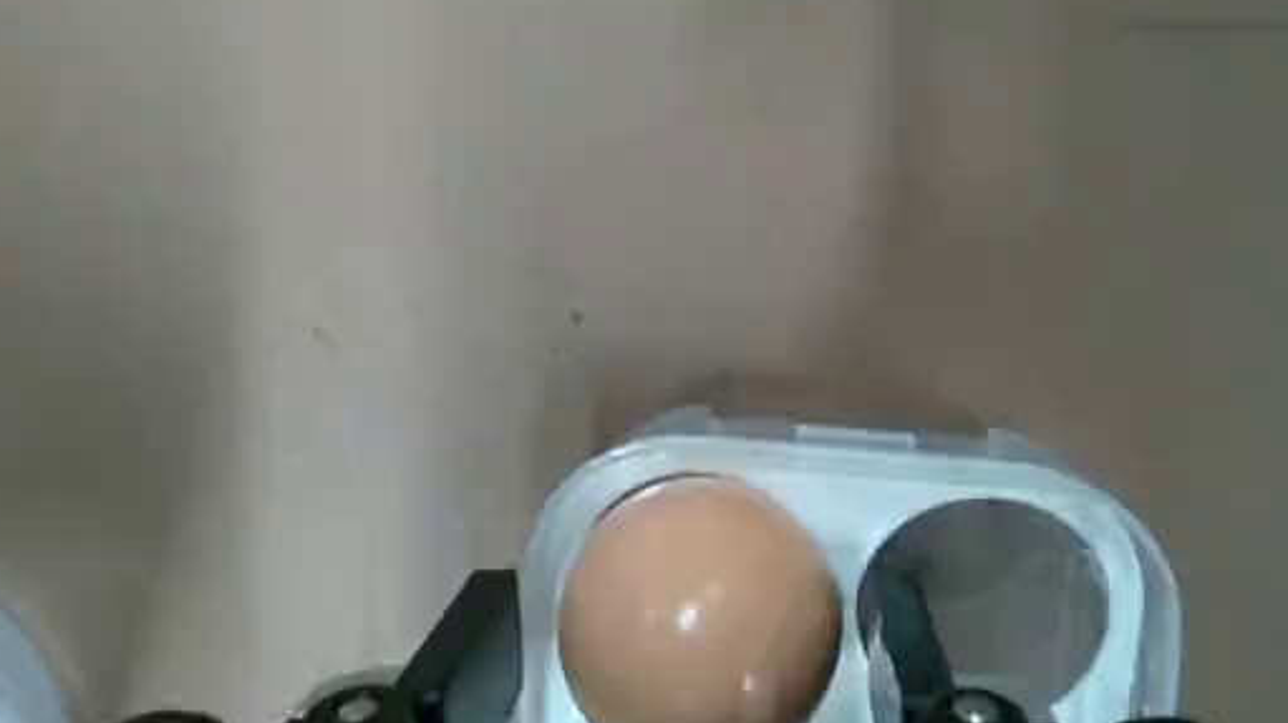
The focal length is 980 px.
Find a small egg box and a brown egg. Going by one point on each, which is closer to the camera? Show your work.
Small egg box: at (1052, 590), depth ≈ 16.7 cm
Brown egg: at (699, 603), depth ≈ 13.9 cm
Depths: 13.9 < 16.7
Closer to the camera: brown egg
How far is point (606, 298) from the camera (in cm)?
18.5
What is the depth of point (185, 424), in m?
0.194
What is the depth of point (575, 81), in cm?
18.1
